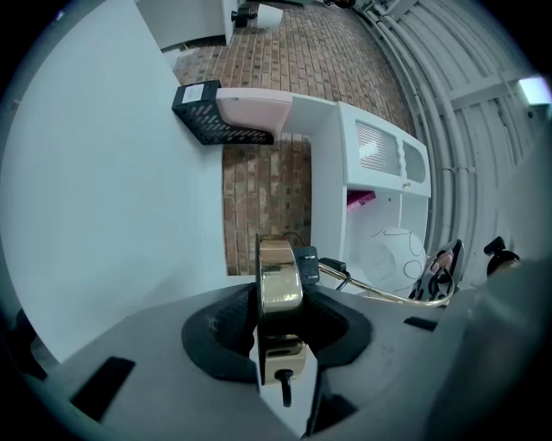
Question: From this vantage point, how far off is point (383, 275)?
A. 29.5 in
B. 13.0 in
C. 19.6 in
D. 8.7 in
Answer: C

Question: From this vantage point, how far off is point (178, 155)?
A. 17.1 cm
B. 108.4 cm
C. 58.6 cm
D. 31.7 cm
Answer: D

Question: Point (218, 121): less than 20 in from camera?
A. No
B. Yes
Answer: B

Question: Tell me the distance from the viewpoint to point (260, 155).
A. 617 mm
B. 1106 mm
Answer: A

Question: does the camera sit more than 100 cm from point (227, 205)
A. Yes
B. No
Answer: B

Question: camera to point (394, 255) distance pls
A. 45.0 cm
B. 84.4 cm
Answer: A

